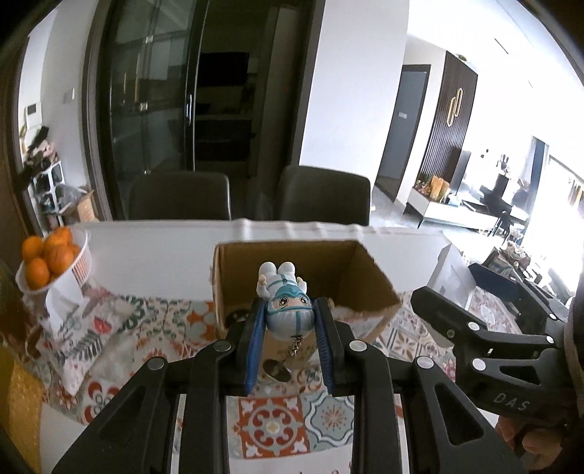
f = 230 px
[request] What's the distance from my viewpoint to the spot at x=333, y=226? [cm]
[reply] 70.3 centimetres.
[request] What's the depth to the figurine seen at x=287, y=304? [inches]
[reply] 4.5 inches.
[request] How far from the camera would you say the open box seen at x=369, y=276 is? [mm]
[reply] 344 millimetres.
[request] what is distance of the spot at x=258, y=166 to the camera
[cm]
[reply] 159.6 centimetres.
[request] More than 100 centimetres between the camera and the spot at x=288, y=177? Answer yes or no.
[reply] No.
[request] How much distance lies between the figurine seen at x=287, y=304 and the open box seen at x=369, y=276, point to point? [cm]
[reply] 26.5 centimetres.
